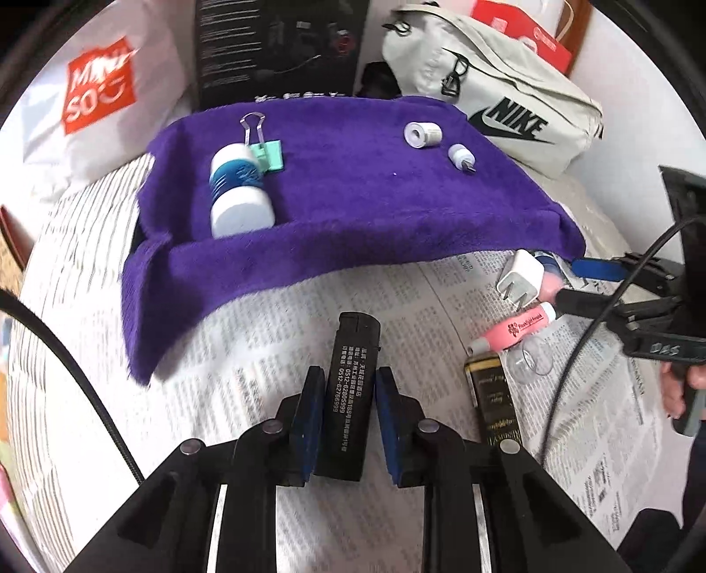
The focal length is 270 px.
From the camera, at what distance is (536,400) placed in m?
0.131

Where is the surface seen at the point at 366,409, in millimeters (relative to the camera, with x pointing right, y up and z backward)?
(8, -44, -110)

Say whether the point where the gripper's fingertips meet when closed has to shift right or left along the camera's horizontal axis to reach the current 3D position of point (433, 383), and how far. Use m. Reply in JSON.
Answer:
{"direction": "right", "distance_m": 0.044}

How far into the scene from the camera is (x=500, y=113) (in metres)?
0.250

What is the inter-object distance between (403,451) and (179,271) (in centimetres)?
11.8

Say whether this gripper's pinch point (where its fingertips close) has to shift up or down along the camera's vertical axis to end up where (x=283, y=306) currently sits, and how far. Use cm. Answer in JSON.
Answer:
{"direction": "up", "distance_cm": 3.4}

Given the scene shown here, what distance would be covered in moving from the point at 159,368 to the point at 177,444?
0.041 m

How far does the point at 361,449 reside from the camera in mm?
102

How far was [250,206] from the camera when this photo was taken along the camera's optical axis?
129 mm

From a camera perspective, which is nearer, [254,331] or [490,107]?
[254,331]

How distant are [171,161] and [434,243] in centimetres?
20.7

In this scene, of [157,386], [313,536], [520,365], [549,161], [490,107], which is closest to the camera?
[313,536]

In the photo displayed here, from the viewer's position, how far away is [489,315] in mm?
159

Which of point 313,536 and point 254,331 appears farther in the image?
point 254,331

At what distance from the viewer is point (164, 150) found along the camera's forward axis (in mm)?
158

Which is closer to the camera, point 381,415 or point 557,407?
point 381,415

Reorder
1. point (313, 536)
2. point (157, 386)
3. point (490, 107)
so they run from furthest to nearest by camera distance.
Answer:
point (490, 107), point (157, 386), point (313, 536)

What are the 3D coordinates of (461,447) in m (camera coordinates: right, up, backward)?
(0.033, -0.041, -0.067)

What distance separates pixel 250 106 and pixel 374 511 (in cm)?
33.4

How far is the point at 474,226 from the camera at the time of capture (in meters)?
0.155

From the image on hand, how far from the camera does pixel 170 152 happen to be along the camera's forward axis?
16.0cm

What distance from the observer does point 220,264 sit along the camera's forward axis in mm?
116

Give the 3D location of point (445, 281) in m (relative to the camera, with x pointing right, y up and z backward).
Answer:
(0.062, 0.016, -0.167)

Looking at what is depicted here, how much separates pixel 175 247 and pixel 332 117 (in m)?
0.226

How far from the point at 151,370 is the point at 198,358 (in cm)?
2.7

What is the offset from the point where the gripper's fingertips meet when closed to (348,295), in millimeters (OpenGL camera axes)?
(0, 41, -22)

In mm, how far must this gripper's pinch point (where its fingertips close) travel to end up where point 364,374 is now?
16
